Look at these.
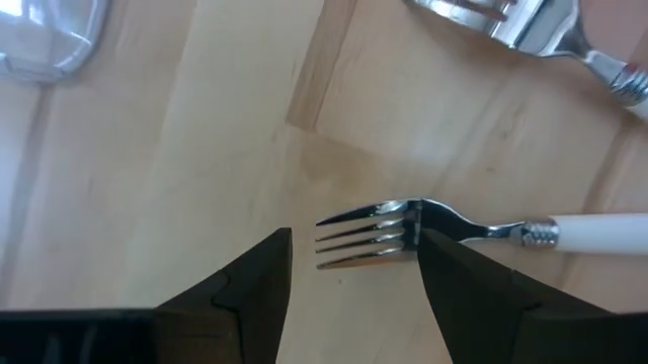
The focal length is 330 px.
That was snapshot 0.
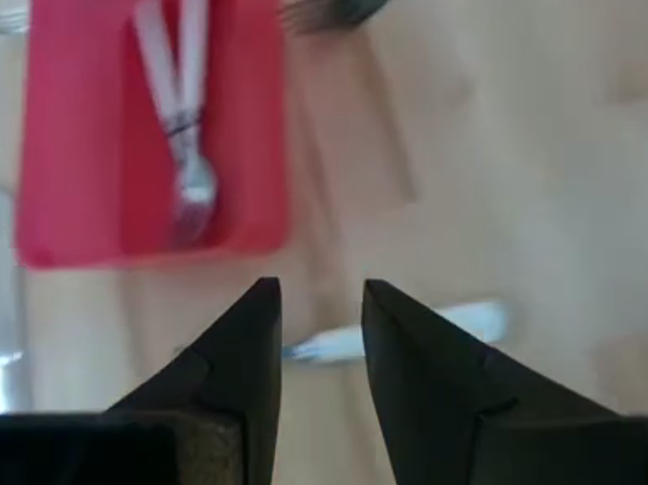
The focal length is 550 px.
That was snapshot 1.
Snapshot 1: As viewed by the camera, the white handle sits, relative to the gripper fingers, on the left.
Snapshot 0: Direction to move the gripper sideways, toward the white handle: right.
